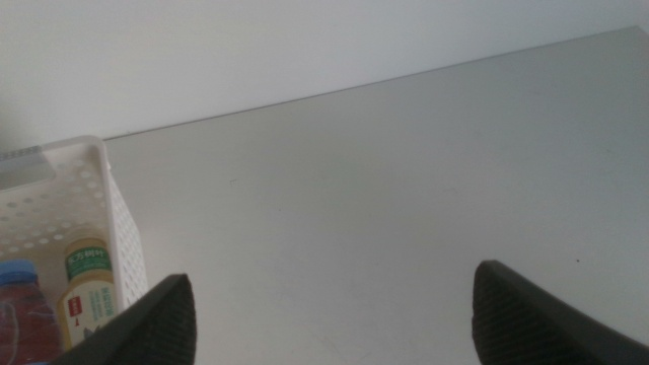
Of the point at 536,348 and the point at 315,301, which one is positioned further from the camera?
the point at 315,301

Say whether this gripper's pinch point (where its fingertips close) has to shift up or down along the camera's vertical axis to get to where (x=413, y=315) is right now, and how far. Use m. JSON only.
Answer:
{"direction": "down", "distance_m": 0.104}

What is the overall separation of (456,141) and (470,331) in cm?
25.5

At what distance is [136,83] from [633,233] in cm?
60.2

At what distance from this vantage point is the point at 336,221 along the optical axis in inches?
21.03

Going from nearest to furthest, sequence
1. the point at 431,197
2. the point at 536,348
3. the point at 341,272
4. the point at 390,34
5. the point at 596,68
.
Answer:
the point at 536,348 → the point at 341,272 → the point at 431,197 → the point at 390,34 → the point at 596,68

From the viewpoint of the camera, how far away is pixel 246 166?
1.919 feet

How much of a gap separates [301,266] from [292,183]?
0.115 m

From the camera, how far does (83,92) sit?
544 mm

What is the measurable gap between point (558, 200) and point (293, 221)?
31.5 centimetres

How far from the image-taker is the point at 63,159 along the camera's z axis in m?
0.416

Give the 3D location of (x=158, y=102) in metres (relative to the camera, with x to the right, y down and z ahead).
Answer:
(-0.212, -0.102, 0.591)

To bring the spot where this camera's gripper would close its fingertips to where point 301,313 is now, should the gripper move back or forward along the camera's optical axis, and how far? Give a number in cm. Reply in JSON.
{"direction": "forward", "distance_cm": 34.9}

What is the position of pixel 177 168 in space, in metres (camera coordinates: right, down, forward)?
(-0.185, -0.017, 0.583)

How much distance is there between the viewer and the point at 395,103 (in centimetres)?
65.3

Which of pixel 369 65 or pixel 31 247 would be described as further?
pixel 369 65

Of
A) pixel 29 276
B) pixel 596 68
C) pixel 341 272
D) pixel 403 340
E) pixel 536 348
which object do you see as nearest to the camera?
pixel 536 348

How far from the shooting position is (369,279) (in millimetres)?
490

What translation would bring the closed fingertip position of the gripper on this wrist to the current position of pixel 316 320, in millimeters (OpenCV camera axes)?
(-12, 109, 344)

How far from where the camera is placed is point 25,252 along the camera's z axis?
1.601ft

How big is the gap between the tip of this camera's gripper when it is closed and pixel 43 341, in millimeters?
331

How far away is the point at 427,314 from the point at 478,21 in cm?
42.2

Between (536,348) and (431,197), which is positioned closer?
(536,348)

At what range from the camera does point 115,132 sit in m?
0.607

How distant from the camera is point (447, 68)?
2.292 ft

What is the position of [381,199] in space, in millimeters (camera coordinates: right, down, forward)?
(69, 21, 554)

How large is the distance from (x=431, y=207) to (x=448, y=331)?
0.148 metres
